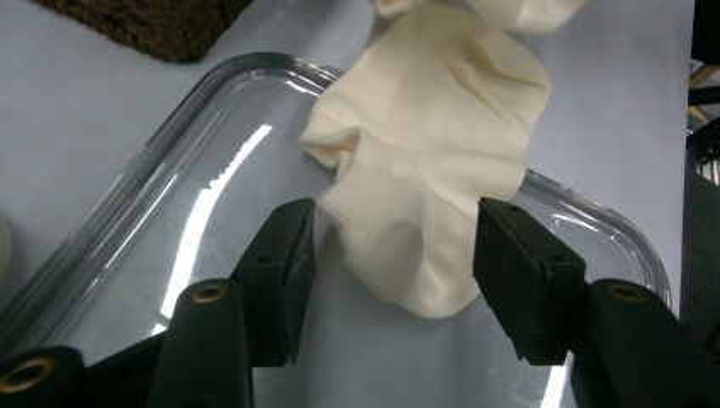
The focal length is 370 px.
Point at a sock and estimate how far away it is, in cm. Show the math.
Position in the image: (425, 160)
Edge pixels: (311, 112), (513, 191)
Size in the image = √((513 − 311)² + (191 − 112)²) = 217 px
True size ≈ 8.0 cm
Distance from the camera = focal length × true size / size in the image = 370 × 8.0 / 217 = 13.6 cm
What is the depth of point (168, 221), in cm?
12.1
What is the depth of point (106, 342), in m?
0.105
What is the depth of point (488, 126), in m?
0.148
